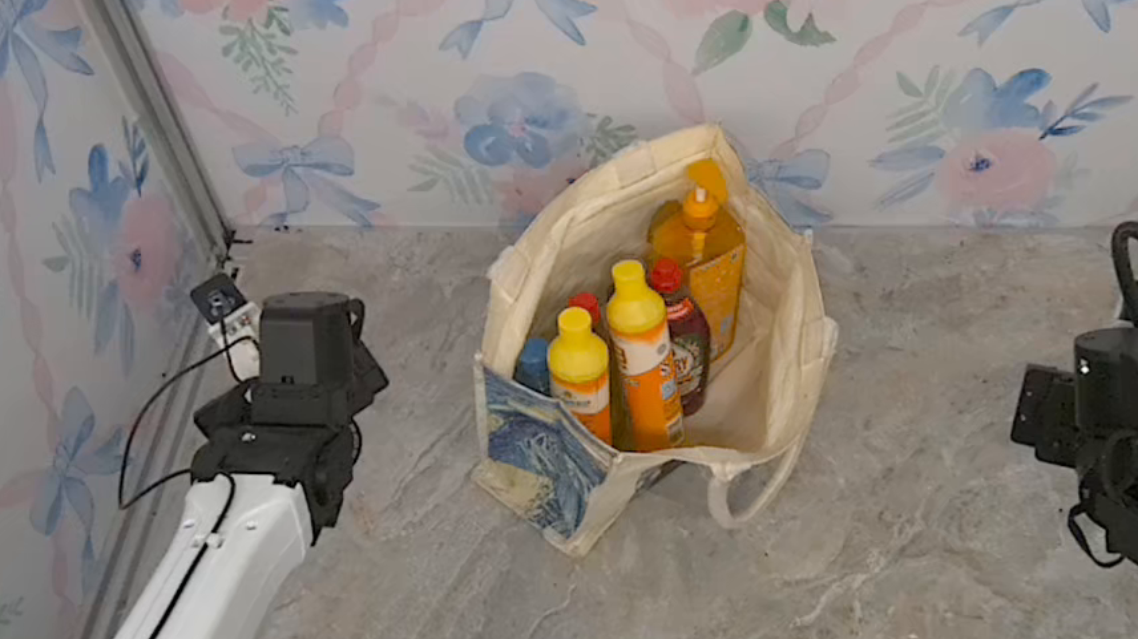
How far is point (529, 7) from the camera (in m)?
1.042
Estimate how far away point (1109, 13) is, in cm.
104.7
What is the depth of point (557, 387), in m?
0.872
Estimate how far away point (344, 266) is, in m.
1.204
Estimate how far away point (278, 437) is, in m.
0.612
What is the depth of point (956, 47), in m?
1.072
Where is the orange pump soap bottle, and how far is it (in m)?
(706, 243), 1.000 m
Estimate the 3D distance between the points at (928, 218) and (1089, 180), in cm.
19.3
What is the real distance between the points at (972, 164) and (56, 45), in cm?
99.3
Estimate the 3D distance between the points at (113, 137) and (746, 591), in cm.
80.9
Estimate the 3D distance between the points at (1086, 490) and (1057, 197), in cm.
69.5
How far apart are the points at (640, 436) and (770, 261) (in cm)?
21.7
